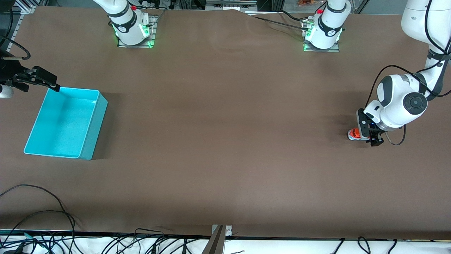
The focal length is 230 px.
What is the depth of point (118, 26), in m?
1.137
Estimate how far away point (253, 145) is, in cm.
107.6
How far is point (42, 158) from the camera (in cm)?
106.6
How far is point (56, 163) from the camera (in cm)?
105.0
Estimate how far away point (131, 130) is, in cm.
110.0
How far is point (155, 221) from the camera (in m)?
0.970
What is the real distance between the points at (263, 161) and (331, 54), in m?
0.701
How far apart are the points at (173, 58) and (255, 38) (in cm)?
45.8
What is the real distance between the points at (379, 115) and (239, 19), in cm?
85.6
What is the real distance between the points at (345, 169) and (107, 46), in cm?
135.1
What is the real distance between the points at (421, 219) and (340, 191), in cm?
35.2
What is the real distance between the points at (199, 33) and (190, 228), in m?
0.987
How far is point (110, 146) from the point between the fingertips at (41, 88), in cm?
45.5
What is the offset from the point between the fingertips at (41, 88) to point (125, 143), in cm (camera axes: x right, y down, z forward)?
6.4, 19.0, 41.2
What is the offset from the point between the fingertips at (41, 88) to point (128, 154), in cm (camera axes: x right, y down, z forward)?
8.5, 23.9, 39.5
